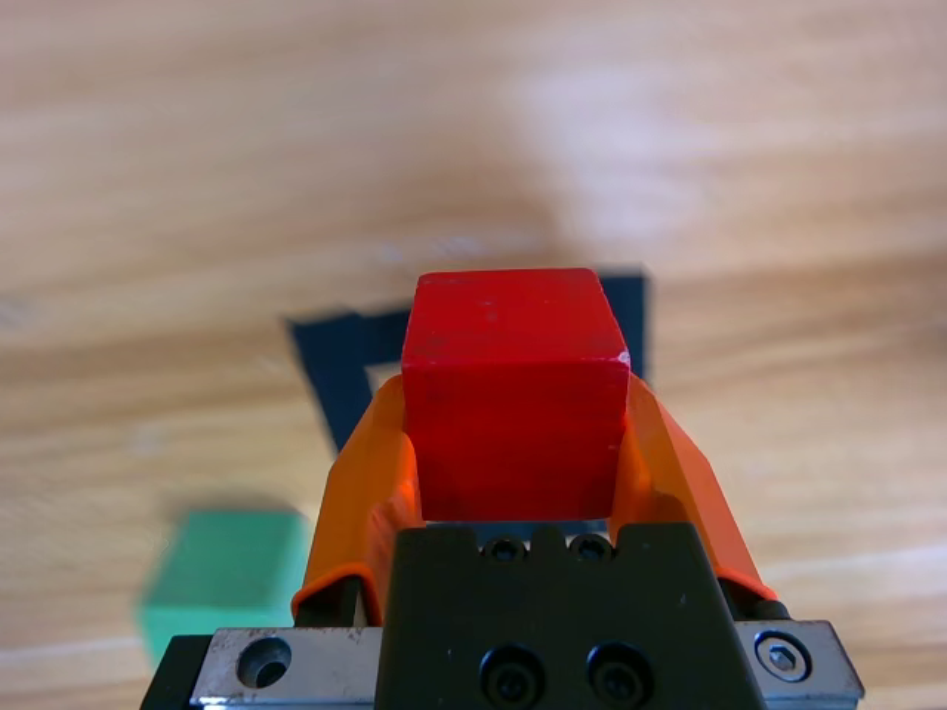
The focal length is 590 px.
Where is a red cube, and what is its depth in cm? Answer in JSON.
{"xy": [514, 361], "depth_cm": 10.0}
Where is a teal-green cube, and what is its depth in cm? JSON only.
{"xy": [231, 570], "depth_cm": 18.0}
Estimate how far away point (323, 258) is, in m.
0.156
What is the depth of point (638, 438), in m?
0.106
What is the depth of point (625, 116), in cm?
13.9
